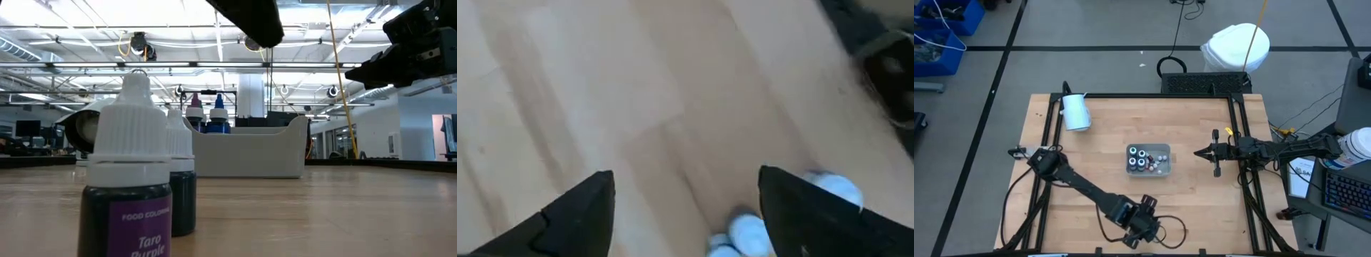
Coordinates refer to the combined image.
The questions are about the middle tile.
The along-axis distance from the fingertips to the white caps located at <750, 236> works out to 27 mm.
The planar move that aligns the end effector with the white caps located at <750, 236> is 32 mm to the right and 45 mm down.
